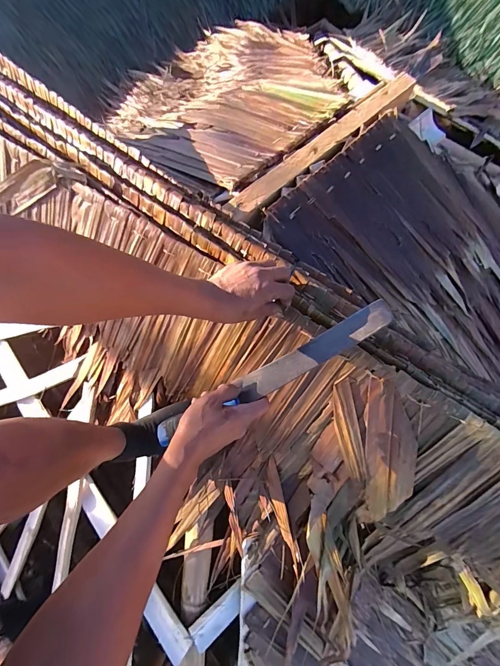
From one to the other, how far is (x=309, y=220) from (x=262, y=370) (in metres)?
0.310

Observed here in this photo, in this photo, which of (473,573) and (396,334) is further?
(473,573)

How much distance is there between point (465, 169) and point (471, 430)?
2.068 feet

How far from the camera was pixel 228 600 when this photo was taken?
654 millimetres

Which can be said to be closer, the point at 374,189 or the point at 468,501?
the point at 468,501

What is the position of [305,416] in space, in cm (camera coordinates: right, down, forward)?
(9.3, 14.0, 53.5)

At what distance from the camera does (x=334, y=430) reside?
539 millimetres

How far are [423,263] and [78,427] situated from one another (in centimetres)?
68.5

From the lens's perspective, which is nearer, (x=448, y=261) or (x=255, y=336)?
(x=255, y=336)

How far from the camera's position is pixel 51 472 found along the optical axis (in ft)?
1.124

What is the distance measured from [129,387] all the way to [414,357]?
1.705 ft

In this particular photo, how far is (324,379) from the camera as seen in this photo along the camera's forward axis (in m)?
0.504

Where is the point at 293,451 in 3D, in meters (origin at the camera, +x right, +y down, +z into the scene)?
(0.078, 0.212, 0.571)

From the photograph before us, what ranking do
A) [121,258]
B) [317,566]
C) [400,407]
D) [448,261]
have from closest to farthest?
[121,258], [400,407], [317,566], [448,261]

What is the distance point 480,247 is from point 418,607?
2.898ft

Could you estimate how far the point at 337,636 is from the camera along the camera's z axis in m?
0.667

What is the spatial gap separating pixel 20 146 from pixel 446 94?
110.4cm

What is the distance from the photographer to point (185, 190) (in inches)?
21.17

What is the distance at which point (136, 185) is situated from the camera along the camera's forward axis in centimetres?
53.1

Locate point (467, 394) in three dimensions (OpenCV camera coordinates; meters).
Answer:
(0.339, 0.097, 0.497)

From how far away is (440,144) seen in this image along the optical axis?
0.737 m

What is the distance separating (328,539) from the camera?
0.605m

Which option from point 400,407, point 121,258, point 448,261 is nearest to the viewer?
point 121,258
